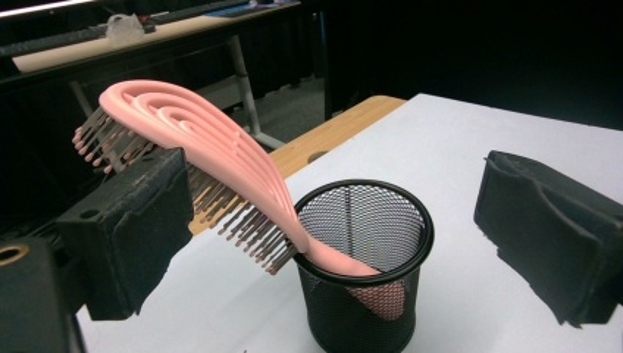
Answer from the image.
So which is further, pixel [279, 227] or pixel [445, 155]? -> That would be pixel [445, 155].
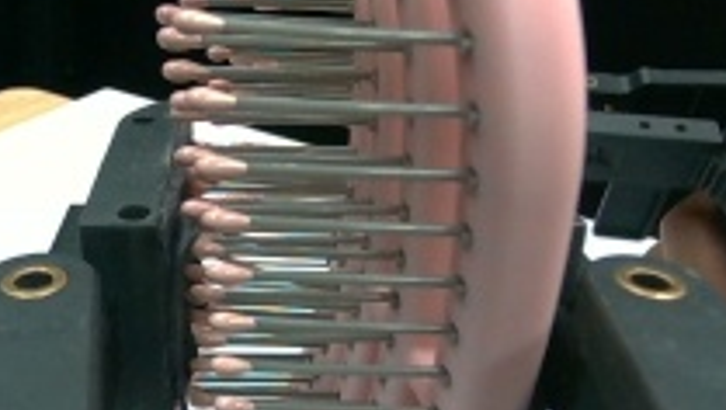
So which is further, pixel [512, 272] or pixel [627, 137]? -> That would be pixel [627, 137].
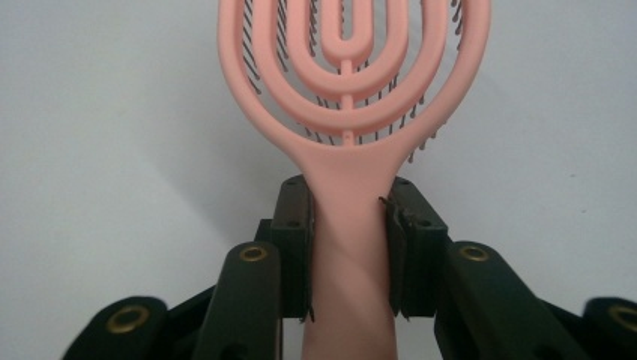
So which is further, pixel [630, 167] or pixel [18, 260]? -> That would be pixel [630, 167].
